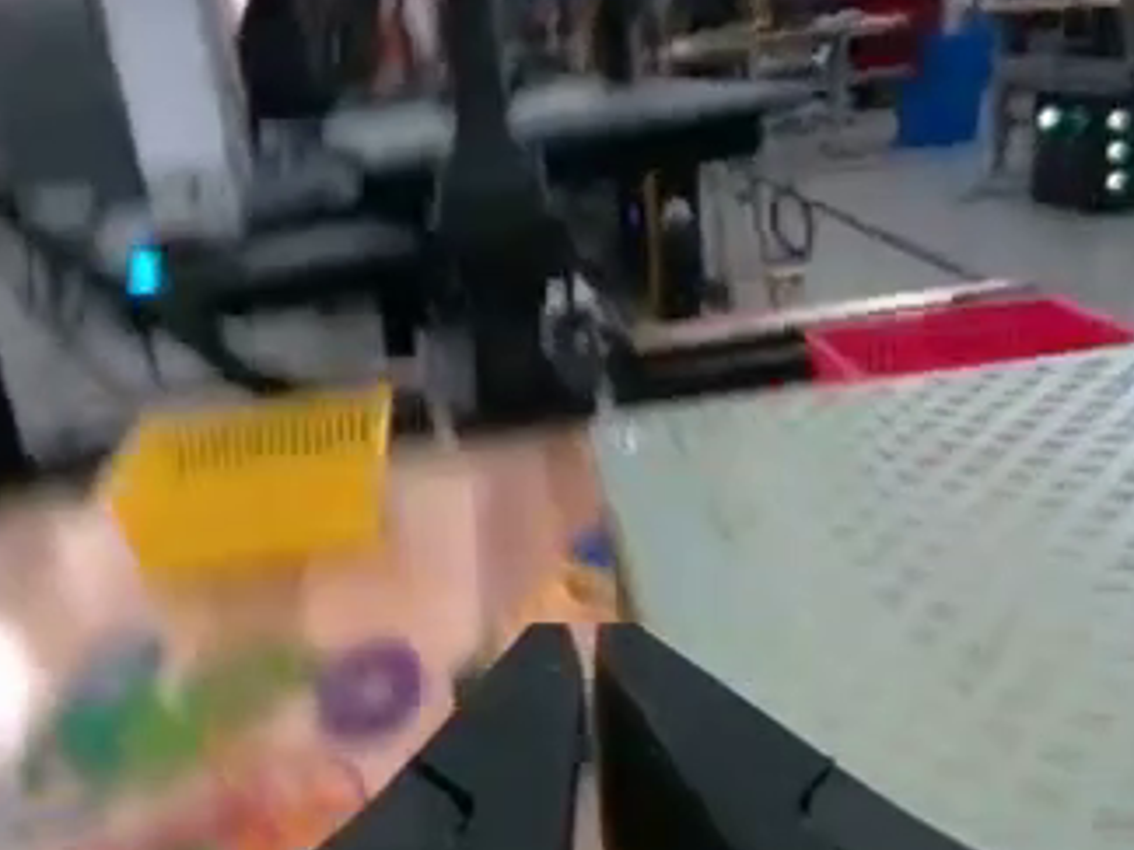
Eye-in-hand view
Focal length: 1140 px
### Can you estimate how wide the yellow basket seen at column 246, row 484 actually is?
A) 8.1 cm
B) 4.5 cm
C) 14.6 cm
C) 14.6 cm

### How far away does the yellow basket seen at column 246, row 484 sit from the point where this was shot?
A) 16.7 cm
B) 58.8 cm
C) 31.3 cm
B) 58.8 cm

